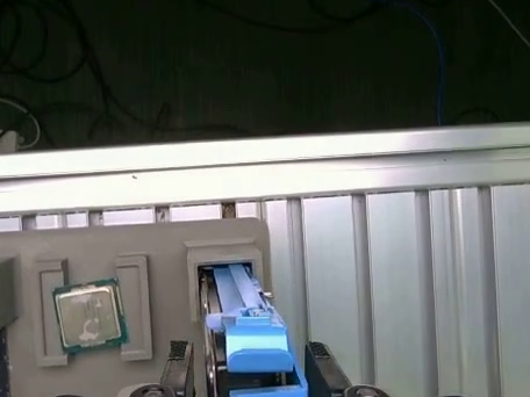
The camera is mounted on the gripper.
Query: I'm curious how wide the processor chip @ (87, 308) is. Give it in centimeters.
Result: 3.5
